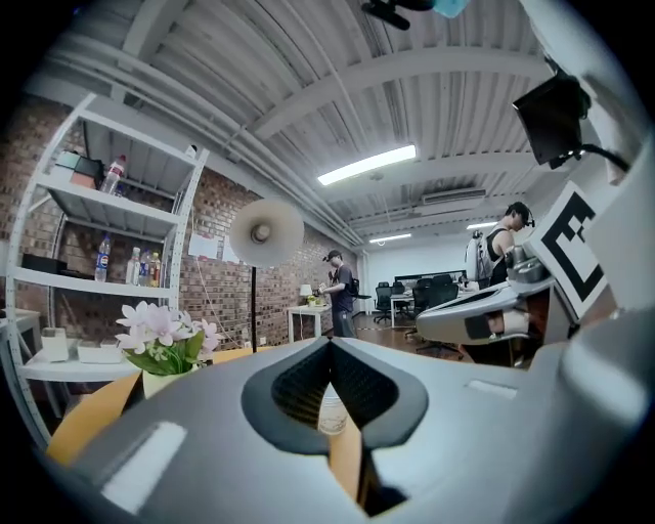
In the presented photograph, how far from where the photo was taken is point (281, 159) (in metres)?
2.058

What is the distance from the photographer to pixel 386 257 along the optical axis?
15.961 feet

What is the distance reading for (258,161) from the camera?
5.198 feet

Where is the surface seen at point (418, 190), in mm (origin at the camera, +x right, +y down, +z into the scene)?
(1953, -1512, 2821)

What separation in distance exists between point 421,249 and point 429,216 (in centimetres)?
135.9

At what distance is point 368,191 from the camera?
8.055ft

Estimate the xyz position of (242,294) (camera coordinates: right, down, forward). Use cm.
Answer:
(-96.8, 37.3, 164.0)

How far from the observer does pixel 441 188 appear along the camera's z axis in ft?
8.676

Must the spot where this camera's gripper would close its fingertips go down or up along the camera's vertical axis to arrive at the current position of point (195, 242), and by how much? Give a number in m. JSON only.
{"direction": "up", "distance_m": 0.248}

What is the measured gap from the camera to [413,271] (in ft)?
14.497

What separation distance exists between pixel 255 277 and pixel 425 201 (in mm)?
3411

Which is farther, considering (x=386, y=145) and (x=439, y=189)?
(x=439, y=189)

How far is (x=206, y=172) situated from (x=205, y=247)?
85.0 centimetres

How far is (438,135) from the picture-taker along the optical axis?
58.85 inches

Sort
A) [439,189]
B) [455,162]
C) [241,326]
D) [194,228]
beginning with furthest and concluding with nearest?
[439,189] → [455,162] → [241,326] → [194,228]

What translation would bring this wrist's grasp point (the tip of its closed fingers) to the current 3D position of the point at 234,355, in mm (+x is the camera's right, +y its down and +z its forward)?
(-410, 362, 455)

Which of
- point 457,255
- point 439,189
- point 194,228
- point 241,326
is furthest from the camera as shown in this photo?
point 457,255

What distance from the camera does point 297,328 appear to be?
2.379 m

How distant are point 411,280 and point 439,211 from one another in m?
2.291

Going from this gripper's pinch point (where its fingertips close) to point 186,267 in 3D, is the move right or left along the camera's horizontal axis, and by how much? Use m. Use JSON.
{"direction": "left", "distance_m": 1.285}

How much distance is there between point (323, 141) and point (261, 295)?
222.8 centimetres

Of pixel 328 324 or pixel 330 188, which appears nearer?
pixel 330 188

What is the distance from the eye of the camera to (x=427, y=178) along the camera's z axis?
203.7 centimetres

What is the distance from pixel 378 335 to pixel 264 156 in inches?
146.63

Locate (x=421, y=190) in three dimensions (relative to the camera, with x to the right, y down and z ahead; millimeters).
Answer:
(2023, -1516, 2808)

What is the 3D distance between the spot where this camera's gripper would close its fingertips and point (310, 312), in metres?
2.080
